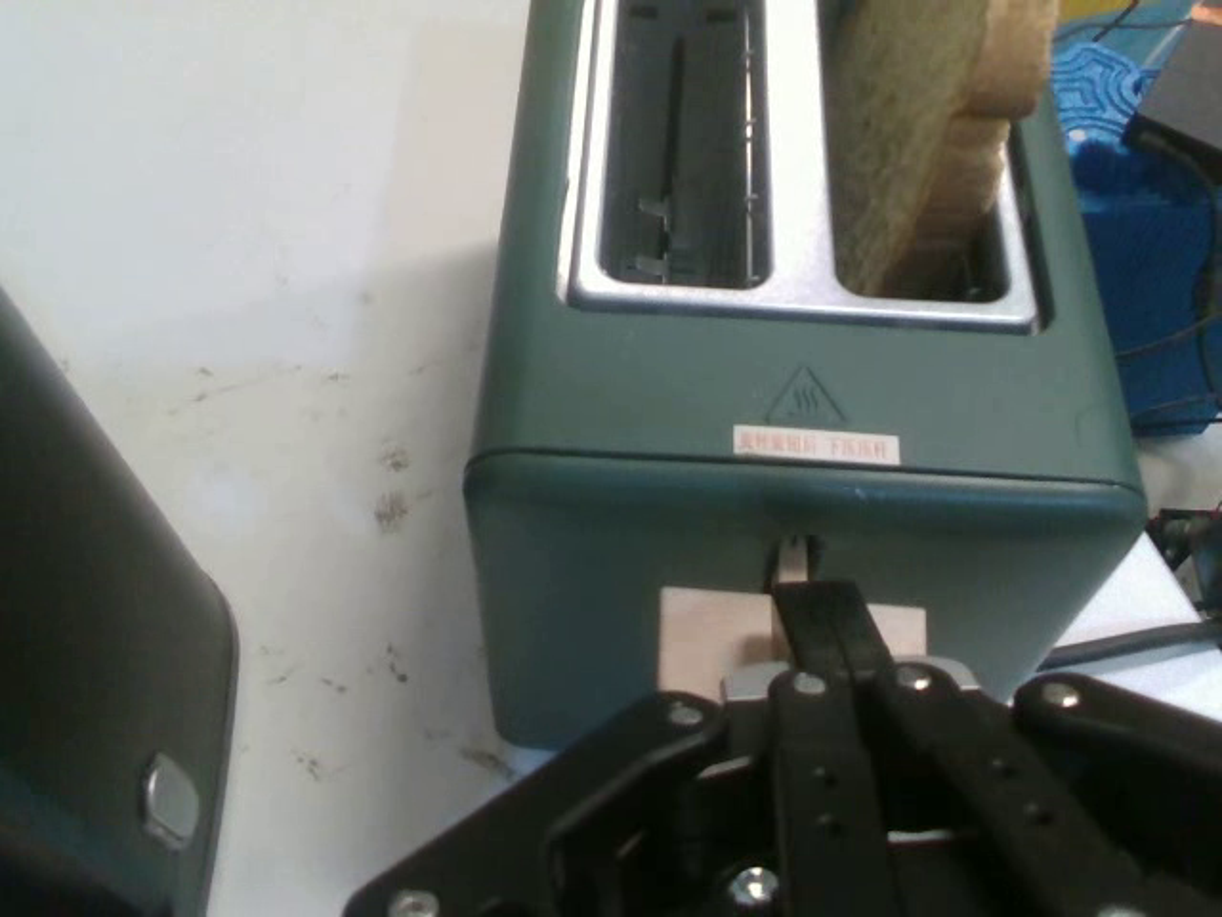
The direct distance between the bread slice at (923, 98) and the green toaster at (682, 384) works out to 0.087 metres.
